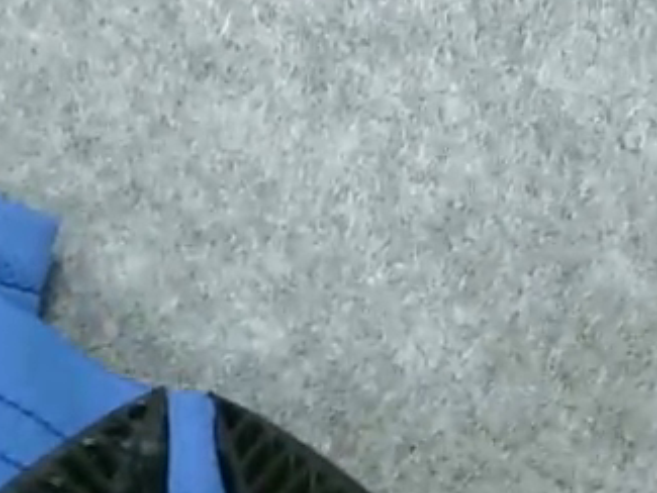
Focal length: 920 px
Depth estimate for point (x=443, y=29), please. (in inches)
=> 6.9 inches
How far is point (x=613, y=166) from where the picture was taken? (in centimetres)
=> 18.9 centimetres
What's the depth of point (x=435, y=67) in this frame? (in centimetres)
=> 17.5 centimetres
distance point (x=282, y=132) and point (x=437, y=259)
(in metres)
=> 0.038 metres
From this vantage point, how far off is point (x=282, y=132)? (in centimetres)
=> 16.3 centimetres
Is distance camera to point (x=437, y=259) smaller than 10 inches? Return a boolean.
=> true
